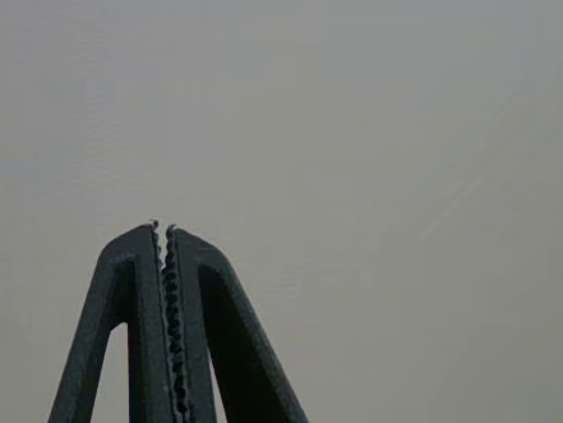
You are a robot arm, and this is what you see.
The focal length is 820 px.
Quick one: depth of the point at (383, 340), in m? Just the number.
0.582
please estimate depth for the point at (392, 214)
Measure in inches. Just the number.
20.8
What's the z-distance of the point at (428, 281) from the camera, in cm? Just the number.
55.9
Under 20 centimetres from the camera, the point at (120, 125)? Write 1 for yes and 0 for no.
0
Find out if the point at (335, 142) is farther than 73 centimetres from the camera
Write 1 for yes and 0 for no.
0
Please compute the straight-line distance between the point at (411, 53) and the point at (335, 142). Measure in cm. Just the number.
6.2
